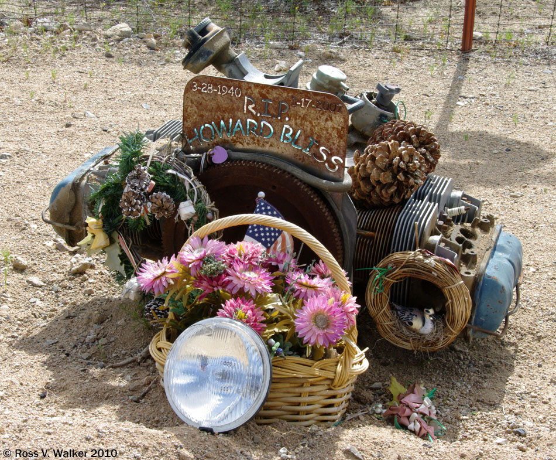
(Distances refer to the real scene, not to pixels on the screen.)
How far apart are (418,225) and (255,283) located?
3.58ft

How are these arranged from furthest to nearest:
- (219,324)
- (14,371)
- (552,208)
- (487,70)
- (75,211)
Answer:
(487,70)
(552,208)
(75,211)
(14,371)
(219,324)

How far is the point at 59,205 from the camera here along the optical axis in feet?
10.7

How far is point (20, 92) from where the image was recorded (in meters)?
6.40

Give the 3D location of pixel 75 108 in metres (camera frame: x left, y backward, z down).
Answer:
(2.07, -6.23, -1.24)

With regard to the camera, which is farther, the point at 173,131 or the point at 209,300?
the point at 173,131

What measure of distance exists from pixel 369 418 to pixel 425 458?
42 cm

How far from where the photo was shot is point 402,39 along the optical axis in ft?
27.7

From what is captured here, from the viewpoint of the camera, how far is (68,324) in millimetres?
3346

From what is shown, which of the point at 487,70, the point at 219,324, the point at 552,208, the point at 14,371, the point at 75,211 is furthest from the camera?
the point at 487,70

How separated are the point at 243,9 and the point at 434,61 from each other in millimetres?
2975

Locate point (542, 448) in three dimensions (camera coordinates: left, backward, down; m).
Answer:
(-1.09, -2.50, 0.90)

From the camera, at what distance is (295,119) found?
9.75ft

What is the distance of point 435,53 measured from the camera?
8.17 meters

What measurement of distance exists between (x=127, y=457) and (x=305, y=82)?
5.69 m

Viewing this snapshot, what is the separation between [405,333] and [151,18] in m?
6.93

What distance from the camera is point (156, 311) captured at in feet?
9.48

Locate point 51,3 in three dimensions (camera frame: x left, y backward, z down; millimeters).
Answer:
(3206, -8609, -3194)

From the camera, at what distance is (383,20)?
905cm

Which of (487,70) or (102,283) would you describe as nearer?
(102,283)

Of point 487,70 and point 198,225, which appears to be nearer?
point 198,225

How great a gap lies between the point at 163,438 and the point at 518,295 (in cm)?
214

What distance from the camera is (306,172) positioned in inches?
117
